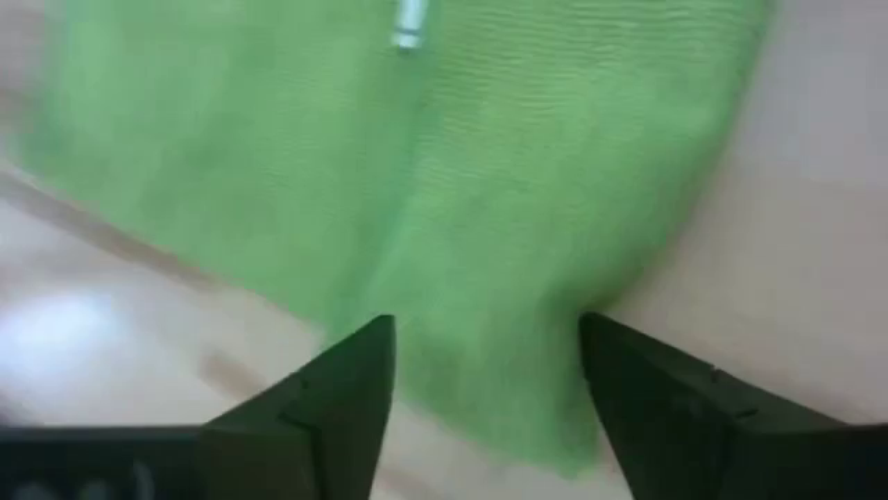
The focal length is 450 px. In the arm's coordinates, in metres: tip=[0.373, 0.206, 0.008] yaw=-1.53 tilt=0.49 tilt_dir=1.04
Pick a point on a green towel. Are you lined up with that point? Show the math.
Green towel: pixel (448, 185)
Spot straight below the gripper: (510, 311)
Gap right in the picture ≈ -0.020 m
Gap up in the picture ≈ 0.036 m
Picture right, in the arm's axes = (cos(yaw), sin(yaw)) = (cos(-1.53), sin(-1.53)) = (0.041, -0.999)
Picture up, in the arm's axes = (-sin(yaw), cos(yaw)) = (0.999, 0.041)
Move = gap right × picture right + gap up × picture up = -0.020 × (0.041, -0.999) + 0.036 × (0.999, 0.041) = (0.035, 0.021) m
Target = tip + move = (0.373, 0.206) + (0.035, 0.021) = (0.408, 0.227) m
Length of the move = √(0.035² + 0.021²) = 0.041 m
Lined up (within 0.02 m)? 0.041 ≥ 0.02, so no
